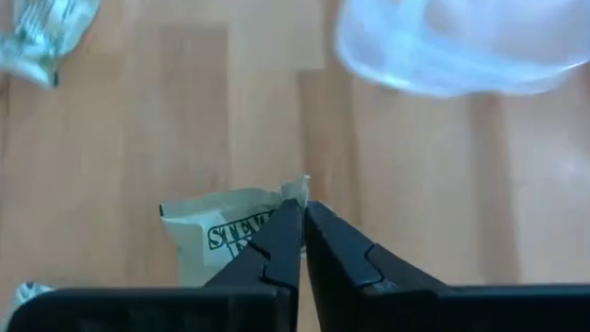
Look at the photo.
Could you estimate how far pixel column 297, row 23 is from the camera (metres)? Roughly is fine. roughly 0.16m
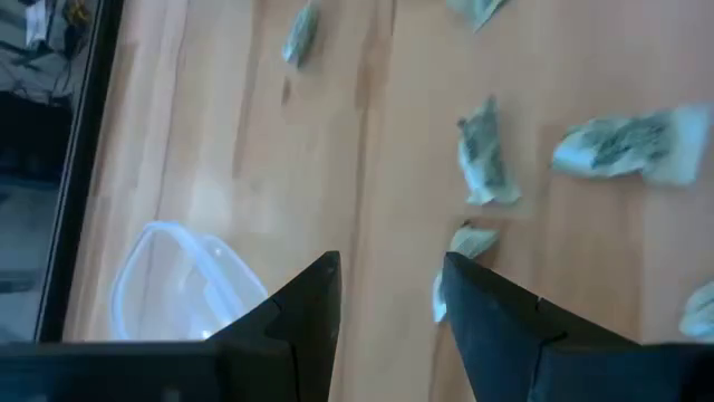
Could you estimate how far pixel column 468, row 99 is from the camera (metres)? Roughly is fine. roughly 0.19m
